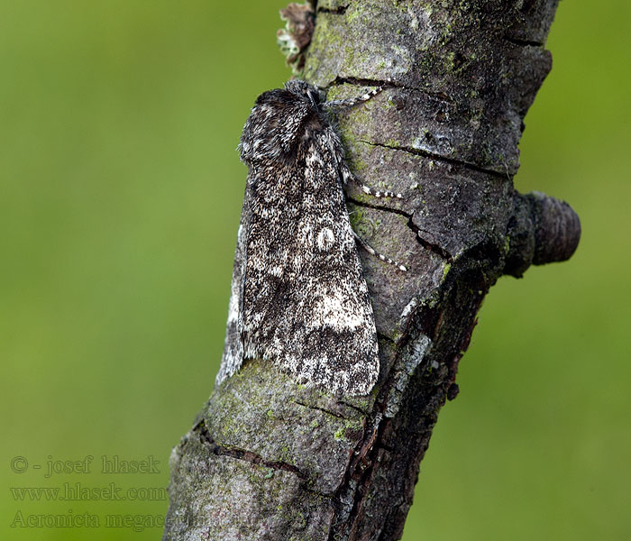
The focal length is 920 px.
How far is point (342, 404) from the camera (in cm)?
5.2
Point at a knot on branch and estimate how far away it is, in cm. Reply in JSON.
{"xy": [540, 233], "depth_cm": 5.9}
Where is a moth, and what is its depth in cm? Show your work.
Position in the image: (300, 250)
Endpoints: (289, 82), (308, 385)
Apparent size = √((308 - 289)² + (385 - 82)²) = 304 px
True size ≈ 1.9 cm
Depth = focal length · true size / apparent size = 920 · 1.9 / 304 = 5.8 cm
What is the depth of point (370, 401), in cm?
5.2
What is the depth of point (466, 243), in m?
0.054
